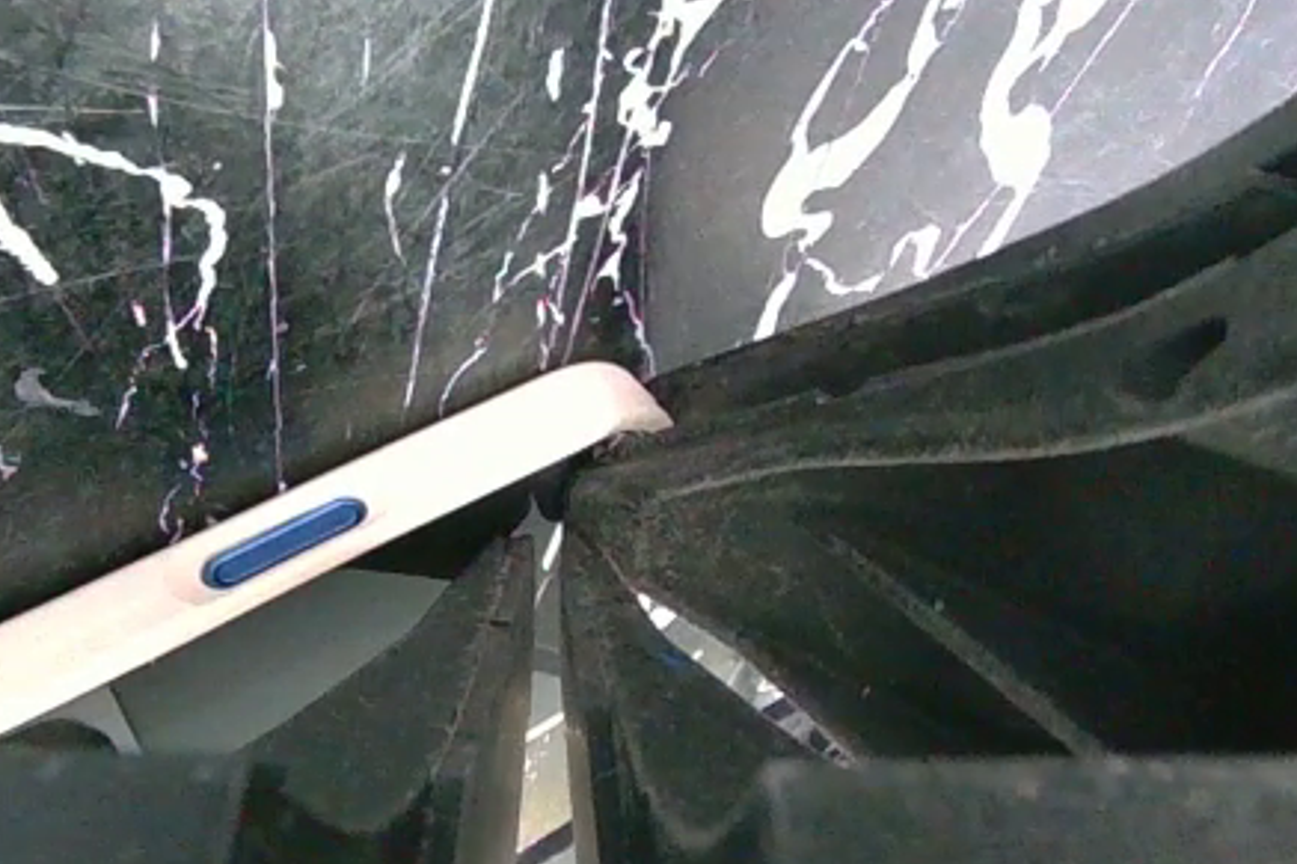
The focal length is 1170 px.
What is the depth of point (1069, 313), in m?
0.114
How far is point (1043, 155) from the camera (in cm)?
18.5
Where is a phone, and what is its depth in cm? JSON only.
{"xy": [120, 622], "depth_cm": 12.0}
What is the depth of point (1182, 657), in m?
0.104
